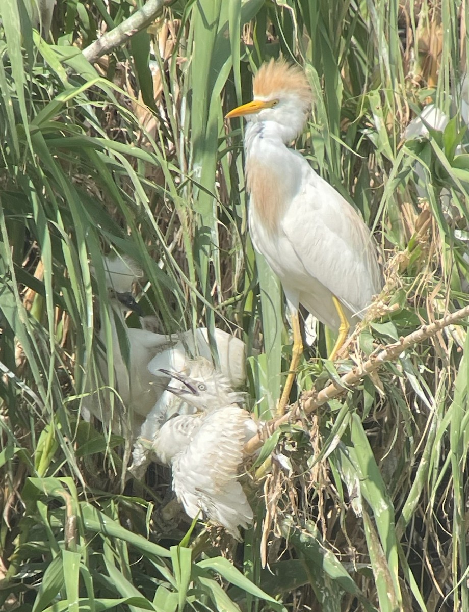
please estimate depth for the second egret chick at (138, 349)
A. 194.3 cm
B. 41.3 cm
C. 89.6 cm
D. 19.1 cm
A.
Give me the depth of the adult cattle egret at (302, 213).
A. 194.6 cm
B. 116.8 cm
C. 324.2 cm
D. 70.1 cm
A.
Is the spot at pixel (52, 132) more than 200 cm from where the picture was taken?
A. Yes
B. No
B.
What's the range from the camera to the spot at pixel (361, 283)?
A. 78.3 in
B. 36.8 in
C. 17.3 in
A.
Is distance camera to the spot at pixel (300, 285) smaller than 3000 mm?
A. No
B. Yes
B.
